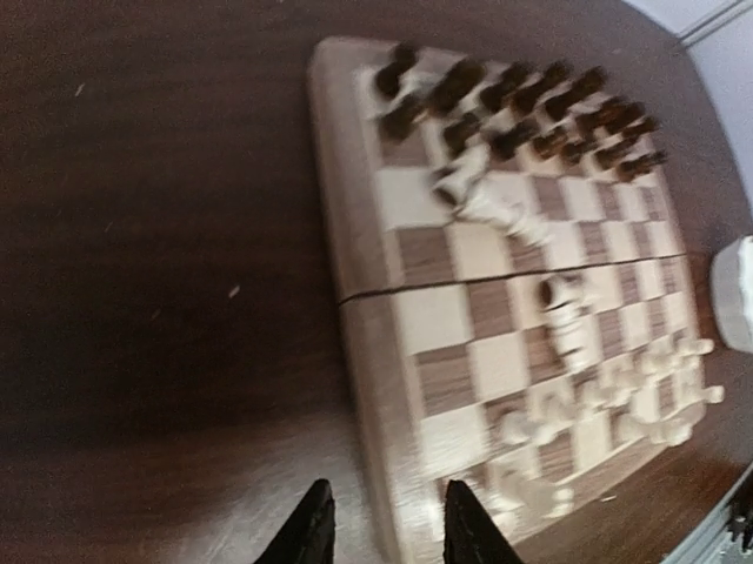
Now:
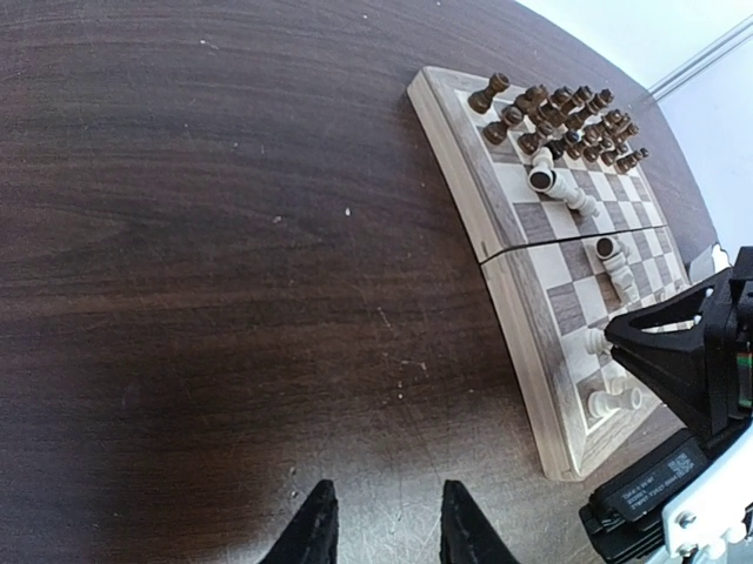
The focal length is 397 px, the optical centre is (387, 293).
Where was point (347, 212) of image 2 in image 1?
[232, 292]
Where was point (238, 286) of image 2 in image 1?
[122, 394]
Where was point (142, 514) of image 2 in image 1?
out of view
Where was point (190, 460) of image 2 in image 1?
[107, 546]
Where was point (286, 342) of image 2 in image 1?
[172, 447]
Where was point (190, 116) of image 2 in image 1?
[63, 200]
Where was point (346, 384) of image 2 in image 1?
[235, 483]
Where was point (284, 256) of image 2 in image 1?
[162, 357]
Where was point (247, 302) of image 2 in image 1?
[132, 410]
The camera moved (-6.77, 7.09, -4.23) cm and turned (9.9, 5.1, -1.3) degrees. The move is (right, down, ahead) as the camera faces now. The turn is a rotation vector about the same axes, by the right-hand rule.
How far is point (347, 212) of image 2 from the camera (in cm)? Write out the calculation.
In image 1: (232, 292)
Lens distortion: too large to triangulate
Depth ≈ 20.9 cm
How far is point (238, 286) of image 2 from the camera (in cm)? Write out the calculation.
In image 1: (122, 394)
Lens distortion: too large to triangulate
Depth ≈ 17.1 cm
